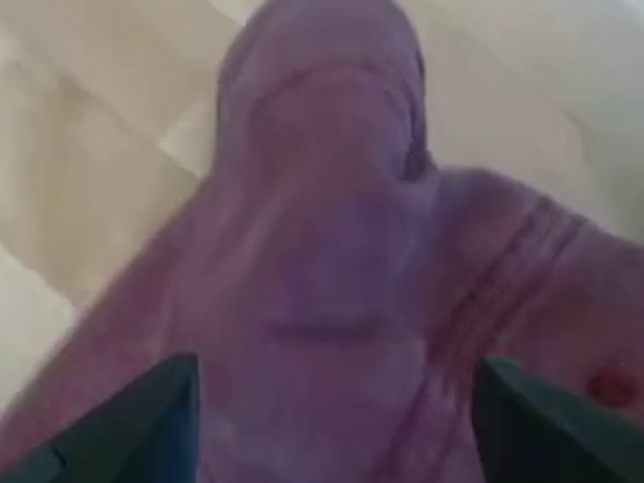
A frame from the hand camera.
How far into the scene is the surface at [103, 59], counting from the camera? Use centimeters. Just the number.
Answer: 21.2
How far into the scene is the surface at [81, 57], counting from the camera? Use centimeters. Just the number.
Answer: 21.0
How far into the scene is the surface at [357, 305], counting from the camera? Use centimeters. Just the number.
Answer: 15.9
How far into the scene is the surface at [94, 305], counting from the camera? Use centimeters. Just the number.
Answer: 18.6
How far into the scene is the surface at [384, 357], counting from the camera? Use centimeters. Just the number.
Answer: 16.1
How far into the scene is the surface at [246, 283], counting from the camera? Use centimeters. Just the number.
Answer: 15.7
